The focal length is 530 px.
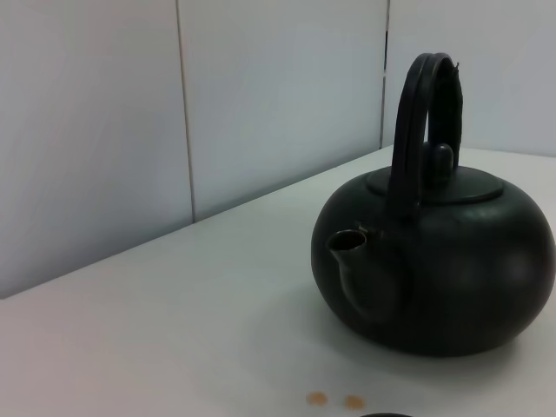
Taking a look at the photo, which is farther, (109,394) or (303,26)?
(303,26)

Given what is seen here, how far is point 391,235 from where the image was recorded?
26.2 centimetres

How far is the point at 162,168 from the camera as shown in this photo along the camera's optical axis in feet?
1.583

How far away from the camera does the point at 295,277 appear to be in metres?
0.387

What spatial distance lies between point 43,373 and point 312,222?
272 millimetres

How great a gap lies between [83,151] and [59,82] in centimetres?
5.5

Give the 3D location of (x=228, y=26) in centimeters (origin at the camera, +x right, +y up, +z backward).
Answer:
(-4.2, 17.8, -51.4)

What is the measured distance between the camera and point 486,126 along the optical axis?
732 mm

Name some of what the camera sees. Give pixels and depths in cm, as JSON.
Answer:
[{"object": "handle", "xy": [417, 113], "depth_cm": 25.4}]

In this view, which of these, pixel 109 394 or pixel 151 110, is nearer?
pixel 109 394

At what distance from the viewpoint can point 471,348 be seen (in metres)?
0.273

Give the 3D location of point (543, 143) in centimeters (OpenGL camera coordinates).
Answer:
(35.3, 8.7, -69.6)

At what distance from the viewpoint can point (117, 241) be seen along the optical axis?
45.8 centimetres

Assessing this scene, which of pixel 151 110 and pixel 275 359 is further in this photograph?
pixel 151 110

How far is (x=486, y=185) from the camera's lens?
283 mm

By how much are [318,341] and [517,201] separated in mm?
132

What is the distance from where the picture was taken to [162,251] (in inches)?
17.40

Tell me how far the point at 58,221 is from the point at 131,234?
0.233ft
